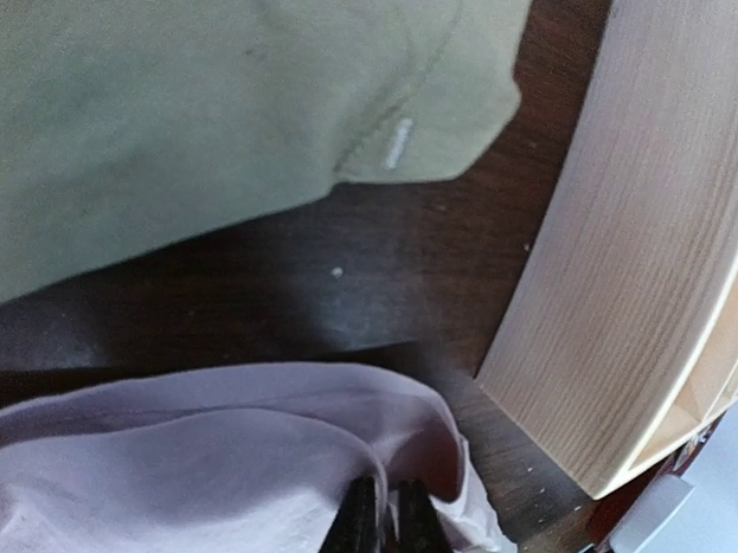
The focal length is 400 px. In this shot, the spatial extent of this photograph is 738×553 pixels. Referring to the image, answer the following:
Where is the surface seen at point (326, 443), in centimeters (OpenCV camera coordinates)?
(-1.0, 3.8, 8.6)

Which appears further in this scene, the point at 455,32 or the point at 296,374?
the point at 296,374

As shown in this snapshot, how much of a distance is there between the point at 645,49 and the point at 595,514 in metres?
0.370

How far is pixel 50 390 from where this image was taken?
0.059m

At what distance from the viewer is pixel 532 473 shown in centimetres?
16.0

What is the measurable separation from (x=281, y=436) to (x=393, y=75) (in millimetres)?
73

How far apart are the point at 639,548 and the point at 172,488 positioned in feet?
1.357

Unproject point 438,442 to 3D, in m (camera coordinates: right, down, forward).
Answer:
(0.017, 0.042, 0.093)

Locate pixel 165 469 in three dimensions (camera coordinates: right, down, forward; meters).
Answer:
(-0.044, 0.040, 0.070)

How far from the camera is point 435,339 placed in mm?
95

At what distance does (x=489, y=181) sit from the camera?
8.4 centimetres

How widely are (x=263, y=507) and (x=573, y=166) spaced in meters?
0.114

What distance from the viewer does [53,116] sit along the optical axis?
0.042 metres

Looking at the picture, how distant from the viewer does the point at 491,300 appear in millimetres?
98

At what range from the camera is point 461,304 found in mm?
94

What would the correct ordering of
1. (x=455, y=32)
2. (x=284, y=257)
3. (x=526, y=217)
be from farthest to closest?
(x=526, y=217) → (x=284, y=257) → (x=455, y=32)

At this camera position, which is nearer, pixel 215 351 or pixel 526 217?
pixel 215 351

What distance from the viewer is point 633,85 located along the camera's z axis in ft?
0.238

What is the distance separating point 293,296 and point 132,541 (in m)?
0.073

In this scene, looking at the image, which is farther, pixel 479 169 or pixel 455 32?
pixel 479 169

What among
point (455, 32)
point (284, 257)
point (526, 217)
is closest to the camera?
point (455, 32)

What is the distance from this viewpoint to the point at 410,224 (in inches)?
3.13

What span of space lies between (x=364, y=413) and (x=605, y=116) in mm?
92
